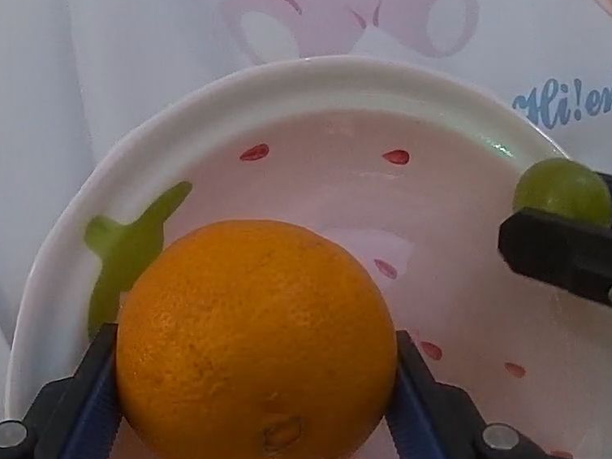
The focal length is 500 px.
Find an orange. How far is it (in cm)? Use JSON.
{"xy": [256, 352], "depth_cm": 8.2}
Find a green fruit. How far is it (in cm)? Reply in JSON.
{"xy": [559, 188], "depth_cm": 11.9}
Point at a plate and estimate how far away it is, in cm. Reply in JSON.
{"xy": [307, 84], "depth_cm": 14.6}
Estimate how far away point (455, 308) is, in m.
0.152
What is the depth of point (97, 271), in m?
0.123
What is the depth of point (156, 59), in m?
0.156
